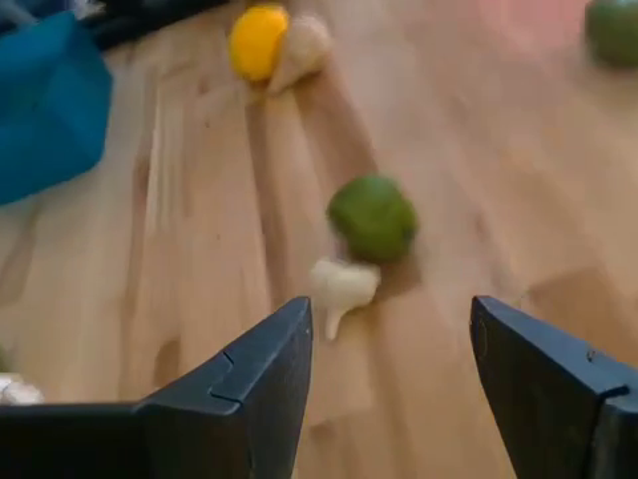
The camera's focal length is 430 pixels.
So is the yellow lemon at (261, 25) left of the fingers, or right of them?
left

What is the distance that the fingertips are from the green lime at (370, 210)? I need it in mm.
121 millimetres

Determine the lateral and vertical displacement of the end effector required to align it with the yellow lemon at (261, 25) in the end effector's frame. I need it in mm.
left by 94 millimetres, then up by 98 millimetres

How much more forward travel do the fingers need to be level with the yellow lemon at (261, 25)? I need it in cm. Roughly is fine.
30 centimetres

